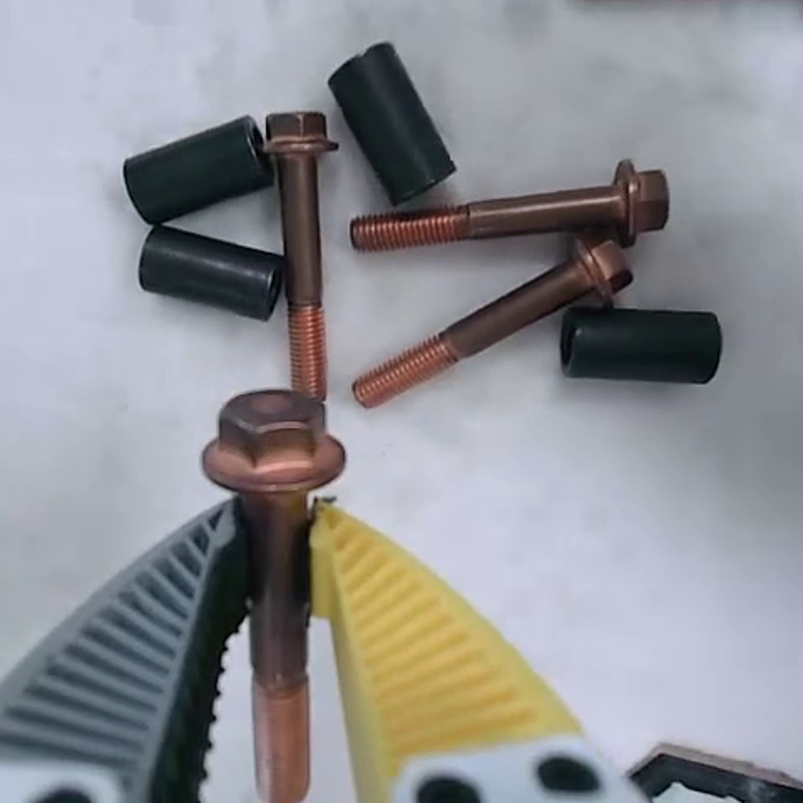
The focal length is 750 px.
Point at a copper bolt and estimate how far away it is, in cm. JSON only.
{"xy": [596, 268], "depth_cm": 19.0}
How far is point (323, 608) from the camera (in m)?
0.118
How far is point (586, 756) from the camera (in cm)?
7.7
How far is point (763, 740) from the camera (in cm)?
21.7
